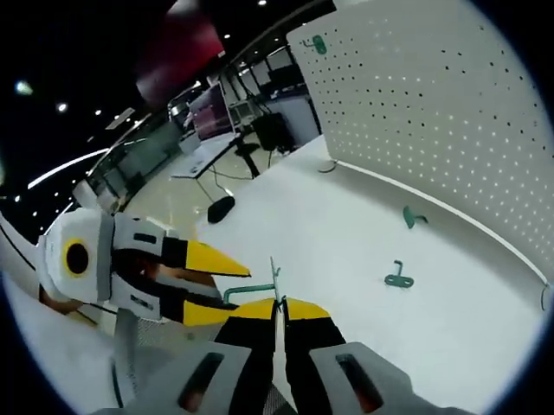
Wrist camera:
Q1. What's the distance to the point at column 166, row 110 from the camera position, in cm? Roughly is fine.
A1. The depth is 428 centimeters.

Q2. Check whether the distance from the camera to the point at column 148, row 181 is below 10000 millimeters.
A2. yes

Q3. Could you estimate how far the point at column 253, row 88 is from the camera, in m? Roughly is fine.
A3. The depth is 4.54 meters.

